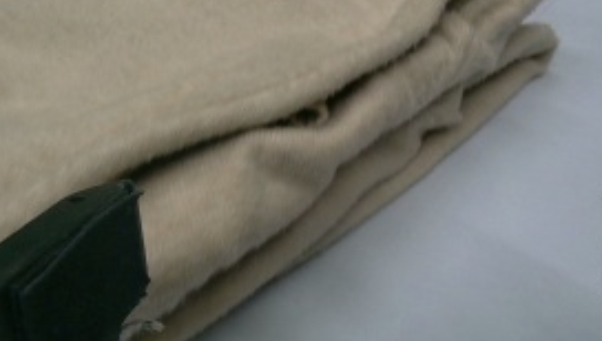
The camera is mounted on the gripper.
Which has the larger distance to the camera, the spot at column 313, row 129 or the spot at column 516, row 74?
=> the spot at column 516, row 74
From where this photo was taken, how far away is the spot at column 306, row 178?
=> 0.135 m
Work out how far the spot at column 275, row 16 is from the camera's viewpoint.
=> 0.201 m
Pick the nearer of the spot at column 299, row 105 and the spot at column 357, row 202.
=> the spot at column 299, row 105
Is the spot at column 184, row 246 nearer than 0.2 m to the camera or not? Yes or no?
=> yes
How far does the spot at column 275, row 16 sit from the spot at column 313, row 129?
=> 0.084 m
